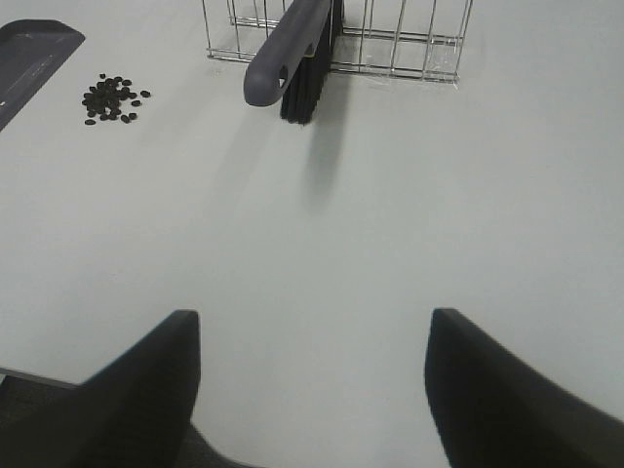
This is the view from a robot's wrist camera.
Operator: Is pixel (46, 69) nearer to the point the photo was taken from than the purple brush located at (292, 49)? (yes/no)
Robot: No.
Operator: How far away from the viewer does the purple dustpan located at (29, 58) sit? No need to be exact.
Robot: 601 millimeters.
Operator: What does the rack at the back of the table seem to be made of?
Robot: It seems to be made of metal wire.
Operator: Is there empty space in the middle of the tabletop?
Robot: Yes, the middle of the tabletop is clear.
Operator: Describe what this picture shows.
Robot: A white tabletop with a brush leaning against a rack, a scatter of small dark bean-like pieces, part of a dark dustpan-like object at the left, and two blurry dark gripper fingers in the foreground.
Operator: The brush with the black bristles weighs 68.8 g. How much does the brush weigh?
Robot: 68.8 g
